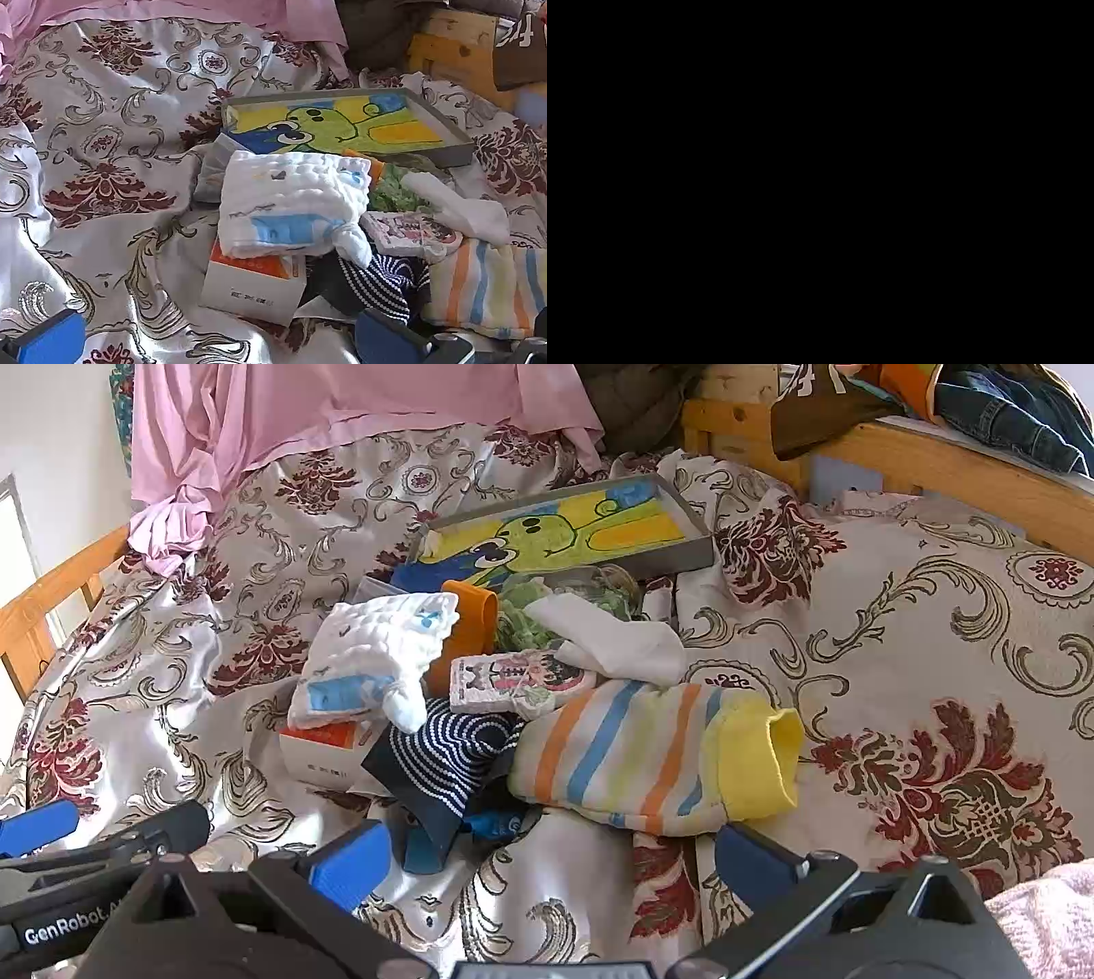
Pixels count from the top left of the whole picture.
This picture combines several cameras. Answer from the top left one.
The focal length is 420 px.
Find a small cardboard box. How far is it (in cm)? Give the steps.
Location: (252, 288)
Edge pixels: (206, 273), (303, 293)
Size in pixels = sqrt((303 - 206)**2 + (293 - 273)**2) = 99 px
Actual size ~ 7.5 cm
Distance = focal length * actual size / size in pixels = 420 * 7.5 / 99 = 31.8 cm
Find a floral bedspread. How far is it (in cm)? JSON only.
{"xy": [2, 184], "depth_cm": 40.9}
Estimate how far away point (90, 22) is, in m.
0.82
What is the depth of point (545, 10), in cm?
50.6
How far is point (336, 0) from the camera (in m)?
0.90
